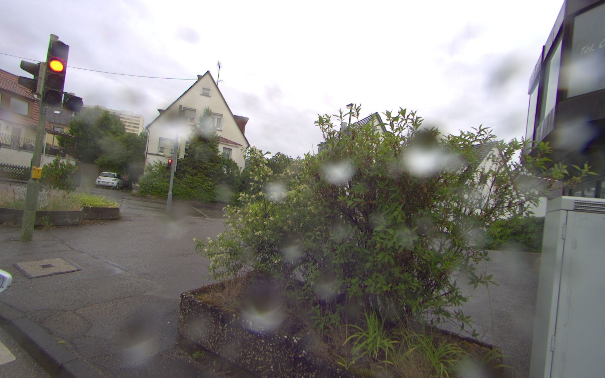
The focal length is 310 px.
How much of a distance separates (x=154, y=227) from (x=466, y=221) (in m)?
8.05

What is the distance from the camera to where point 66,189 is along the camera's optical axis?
7.90 m

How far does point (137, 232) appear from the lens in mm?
7391

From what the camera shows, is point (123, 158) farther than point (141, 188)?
Yes

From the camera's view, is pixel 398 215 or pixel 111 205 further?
pixel 111 205

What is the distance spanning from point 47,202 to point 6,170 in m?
23.7

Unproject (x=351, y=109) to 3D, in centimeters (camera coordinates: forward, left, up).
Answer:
(244, -38, 66)

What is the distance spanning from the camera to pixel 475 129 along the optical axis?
259 centimetres

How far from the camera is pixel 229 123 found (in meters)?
27.9

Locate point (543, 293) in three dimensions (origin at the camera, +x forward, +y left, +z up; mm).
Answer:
(5774, -4451, -1714)

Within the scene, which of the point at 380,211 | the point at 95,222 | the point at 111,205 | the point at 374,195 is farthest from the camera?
the point at 111,205

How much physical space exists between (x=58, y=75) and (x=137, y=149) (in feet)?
89.1

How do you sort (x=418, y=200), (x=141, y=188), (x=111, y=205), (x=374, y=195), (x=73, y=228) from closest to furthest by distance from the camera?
(x=418, y=200), (x=374, y=195), (x=73, y=228), (x=111, y=205), (x=141, y=188)

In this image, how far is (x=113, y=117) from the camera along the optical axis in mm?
39165

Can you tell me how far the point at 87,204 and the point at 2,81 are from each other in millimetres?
30839

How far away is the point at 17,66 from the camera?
17.3 ft

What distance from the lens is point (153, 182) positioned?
76.7ft

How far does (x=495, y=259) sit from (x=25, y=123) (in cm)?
3739

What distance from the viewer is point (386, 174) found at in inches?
83.6

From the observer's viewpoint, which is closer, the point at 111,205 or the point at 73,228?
the point at 73,228

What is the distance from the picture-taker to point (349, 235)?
263cm

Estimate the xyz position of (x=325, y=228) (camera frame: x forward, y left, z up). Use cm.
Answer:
(283, -19, -27)

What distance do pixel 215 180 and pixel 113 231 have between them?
18.2 meters
